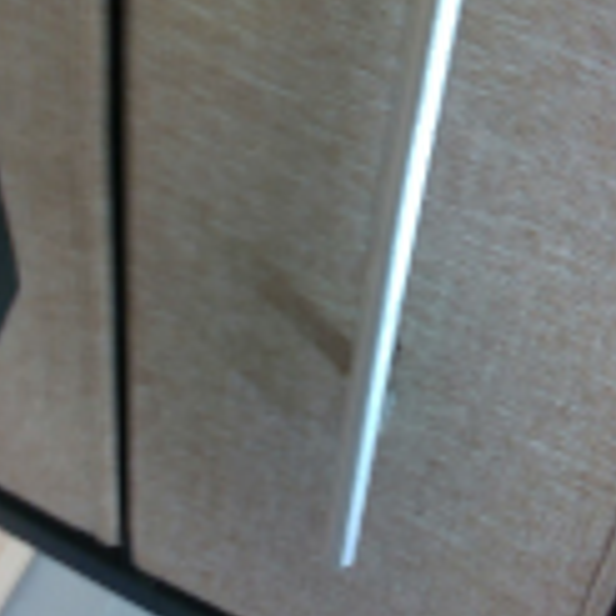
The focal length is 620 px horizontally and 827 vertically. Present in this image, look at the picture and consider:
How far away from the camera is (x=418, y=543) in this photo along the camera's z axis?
0.768 ft

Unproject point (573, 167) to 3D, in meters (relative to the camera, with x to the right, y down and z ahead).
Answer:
(0.072, -0.029, 0.169)

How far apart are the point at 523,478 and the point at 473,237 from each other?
0.224 ft

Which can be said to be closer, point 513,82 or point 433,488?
point 513,82

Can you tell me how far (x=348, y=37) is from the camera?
0.18m

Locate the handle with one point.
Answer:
[398, 277]

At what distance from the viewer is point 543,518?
213 millimetres

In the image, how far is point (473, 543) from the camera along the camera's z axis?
22.6 centimetres

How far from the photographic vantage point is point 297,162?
0.634ft

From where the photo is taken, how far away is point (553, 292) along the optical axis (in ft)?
0.60

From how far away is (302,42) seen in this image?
17.9cm

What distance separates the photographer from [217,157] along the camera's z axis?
7.91 inches

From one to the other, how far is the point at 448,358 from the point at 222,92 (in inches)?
3.77

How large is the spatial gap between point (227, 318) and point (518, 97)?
11.2 cm

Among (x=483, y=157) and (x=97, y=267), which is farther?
(x=97, y=267)

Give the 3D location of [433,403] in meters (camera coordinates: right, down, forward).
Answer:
(0.042, 0.024, 0.209)

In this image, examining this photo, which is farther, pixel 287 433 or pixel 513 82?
pixel 287 433
